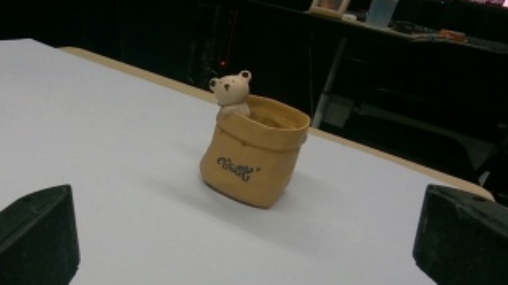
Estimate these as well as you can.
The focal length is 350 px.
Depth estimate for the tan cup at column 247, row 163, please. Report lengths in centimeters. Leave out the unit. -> 28.7
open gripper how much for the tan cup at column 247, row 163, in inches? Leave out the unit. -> 2.8
